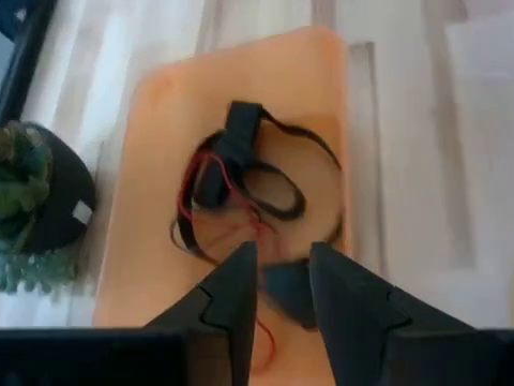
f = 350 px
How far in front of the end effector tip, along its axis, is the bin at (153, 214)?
10.1 cm.
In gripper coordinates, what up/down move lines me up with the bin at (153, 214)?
2.9 cm down.
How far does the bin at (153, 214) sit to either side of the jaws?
7.2 cm to the left.
